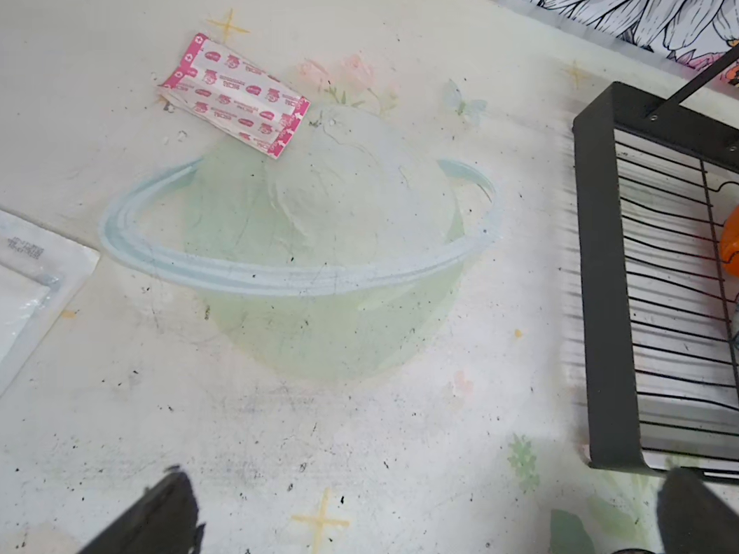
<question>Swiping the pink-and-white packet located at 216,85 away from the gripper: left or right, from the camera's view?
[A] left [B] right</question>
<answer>A</answer>
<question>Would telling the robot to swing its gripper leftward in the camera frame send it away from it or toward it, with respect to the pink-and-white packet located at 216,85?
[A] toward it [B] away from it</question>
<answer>A</answer>
